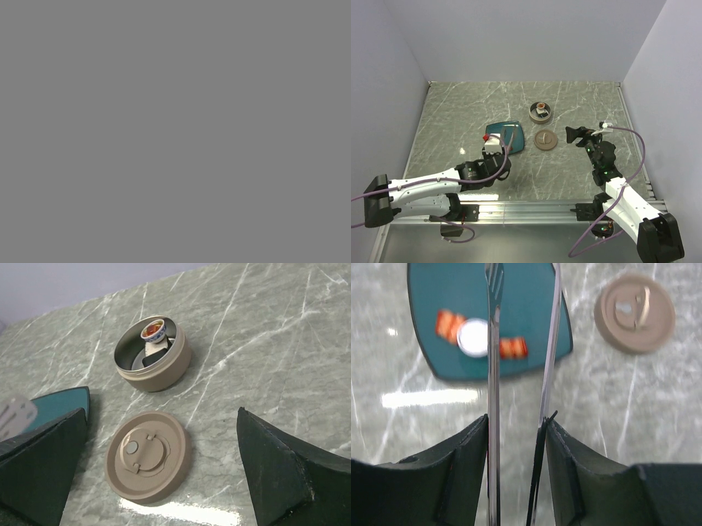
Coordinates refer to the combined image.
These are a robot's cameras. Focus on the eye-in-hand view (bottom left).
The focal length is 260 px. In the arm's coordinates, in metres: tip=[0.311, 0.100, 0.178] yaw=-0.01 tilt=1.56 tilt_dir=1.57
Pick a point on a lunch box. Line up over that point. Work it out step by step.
Lunch box: at (154, 354)
Going straight down, the gripper lands at: (238, 495)
Offset right in the image ≈ -0.082 m
Offset up in the image ≈ 0.196 m
Image right, in the arm's axes = (cos(yaw), sin(yaw)) = (cos(-0.01), sin(-0.01)) = (1.000, -0.010)
Image up, in the arm's axes = (-sin(yaw), cos(yaw)) = (0.010, 1.000)
Move = offset right × image right + offset up × image up = -0.082 × (1.000, -0.010) + 0.196 × (0.010, 1.000) = (-0.080, 0.197) m
Target = tip + move = (0.311, 0.100) + (-0.080, 0.197) = (0.231, 0.297) m
Length of the move = √((-0.080)² + 0.197²) = 0.213 m
Lined up to begin with (within 0.02 m)? 0.213 ≥ 0.02, so no
